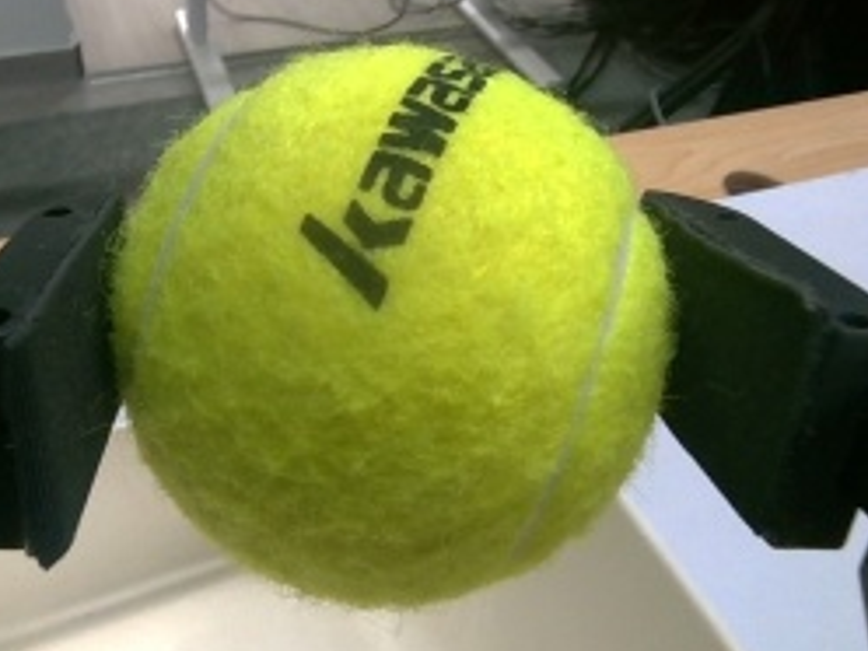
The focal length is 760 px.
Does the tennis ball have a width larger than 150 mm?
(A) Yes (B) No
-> (B)
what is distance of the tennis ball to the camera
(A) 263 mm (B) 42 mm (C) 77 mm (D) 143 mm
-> (C)
